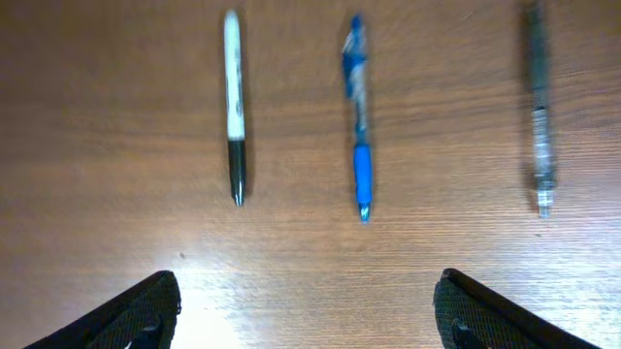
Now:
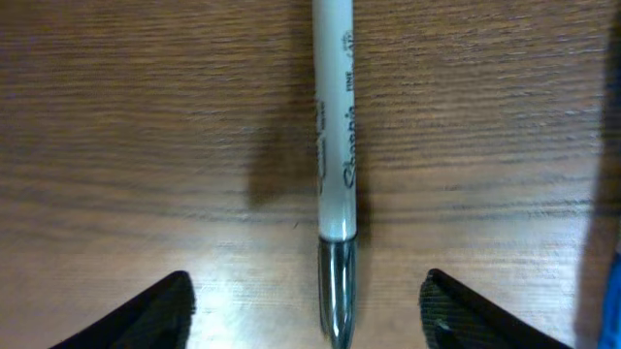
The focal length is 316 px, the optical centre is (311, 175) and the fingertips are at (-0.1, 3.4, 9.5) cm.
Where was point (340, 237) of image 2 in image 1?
[236, 137]
